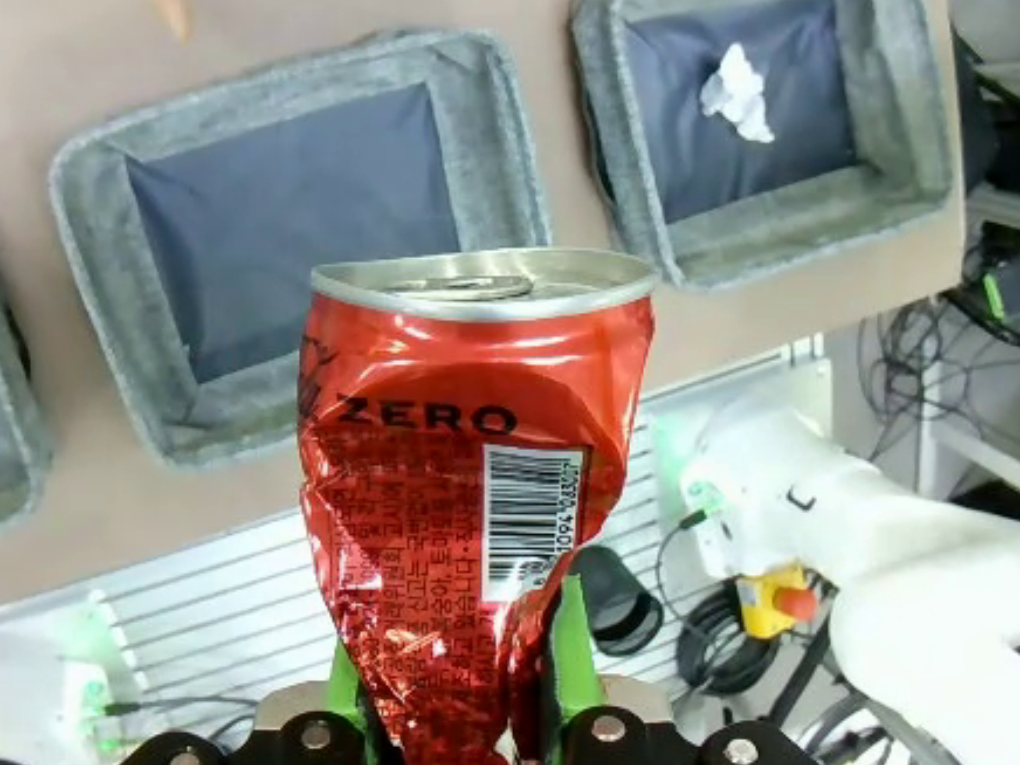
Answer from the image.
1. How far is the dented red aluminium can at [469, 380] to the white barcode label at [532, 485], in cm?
1.7 cm
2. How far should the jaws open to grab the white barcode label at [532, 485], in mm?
13 mm
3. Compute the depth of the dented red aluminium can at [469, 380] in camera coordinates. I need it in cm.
11.1 cm
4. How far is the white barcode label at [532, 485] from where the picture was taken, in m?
0.116 m
